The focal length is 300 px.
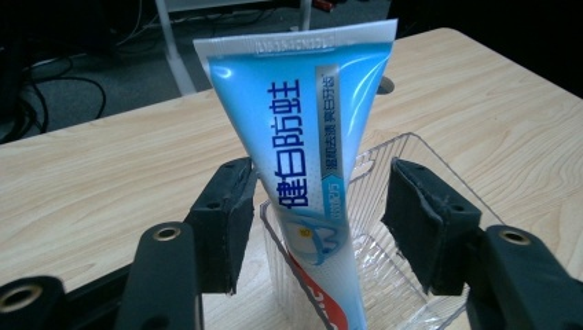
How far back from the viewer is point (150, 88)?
1359mm

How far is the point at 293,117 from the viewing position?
3.77 inches

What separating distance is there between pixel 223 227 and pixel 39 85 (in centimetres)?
171.3

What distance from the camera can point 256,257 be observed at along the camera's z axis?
246 millimetres

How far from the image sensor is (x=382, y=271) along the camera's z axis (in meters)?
0.245

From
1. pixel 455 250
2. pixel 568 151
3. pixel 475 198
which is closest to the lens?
pixel 455 250

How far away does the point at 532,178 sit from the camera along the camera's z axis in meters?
0.320

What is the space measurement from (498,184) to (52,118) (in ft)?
4.919

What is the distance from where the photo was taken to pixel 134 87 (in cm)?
136.0

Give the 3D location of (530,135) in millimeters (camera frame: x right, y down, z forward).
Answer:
(294, -37, 365)

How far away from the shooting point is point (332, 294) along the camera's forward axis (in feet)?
0.421

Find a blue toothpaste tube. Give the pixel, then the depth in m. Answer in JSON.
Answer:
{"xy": [310, 158], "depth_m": 0.098}

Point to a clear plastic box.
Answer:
(413, 289)

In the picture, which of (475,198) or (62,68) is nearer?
(475,198)

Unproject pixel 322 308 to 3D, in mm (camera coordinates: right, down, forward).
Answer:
(13, 63, 131)

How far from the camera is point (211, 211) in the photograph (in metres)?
0.072

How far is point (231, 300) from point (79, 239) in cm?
13.9

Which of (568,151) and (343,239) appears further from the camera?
(568,151)

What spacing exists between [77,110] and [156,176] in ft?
4.073
